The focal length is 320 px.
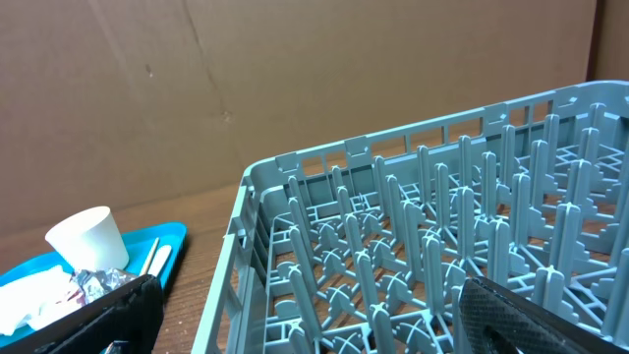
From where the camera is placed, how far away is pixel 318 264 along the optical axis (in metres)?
0.36

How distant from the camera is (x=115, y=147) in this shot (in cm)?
60.9

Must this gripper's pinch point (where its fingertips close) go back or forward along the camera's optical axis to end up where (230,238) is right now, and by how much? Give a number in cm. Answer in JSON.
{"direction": "forward", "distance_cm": 18.6}

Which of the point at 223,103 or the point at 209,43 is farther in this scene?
the point at 223,103

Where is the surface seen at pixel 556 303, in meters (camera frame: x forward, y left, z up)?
(0.211, -0.164, -0.085)

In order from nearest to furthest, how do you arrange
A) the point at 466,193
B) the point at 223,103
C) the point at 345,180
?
the point at 466,193 → the point at 345,180 → the point at 223,103

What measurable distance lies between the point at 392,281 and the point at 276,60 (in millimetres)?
417

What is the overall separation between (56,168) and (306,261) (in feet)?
1.96

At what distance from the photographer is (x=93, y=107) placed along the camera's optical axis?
0.57 m

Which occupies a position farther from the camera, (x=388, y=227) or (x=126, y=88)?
(x=126, y=88)

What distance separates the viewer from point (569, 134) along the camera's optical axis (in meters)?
0.41

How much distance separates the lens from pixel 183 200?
0.63 metres

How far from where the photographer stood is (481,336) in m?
0.09

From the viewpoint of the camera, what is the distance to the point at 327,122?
0.60 meters

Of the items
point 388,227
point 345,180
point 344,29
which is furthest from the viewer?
point 344,29

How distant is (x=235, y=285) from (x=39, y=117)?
549 millimetres

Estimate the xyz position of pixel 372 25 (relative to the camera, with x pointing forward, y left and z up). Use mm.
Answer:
(529, -102, 251)

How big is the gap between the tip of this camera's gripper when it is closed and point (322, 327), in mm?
206

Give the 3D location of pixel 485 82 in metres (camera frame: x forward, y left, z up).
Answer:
(0.576, -0.315, 0.170)

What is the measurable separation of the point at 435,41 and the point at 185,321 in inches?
21.97

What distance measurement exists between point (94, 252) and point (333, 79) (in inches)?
17.51

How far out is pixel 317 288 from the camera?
1.047ft

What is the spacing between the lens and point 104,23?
1.687ft

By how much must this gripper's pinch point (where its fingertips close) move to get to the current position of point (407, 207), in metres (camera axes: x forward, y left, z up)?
(0.194, -0.087, 0.006)

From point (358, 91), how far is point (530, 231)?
35.8 cm

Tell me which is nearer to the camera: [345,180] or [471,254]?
[471,254]

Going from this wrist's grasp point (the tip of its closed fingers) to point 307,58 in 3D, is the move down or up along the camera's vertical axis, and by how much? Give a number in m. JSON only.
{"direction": "up", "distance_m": 0.237}
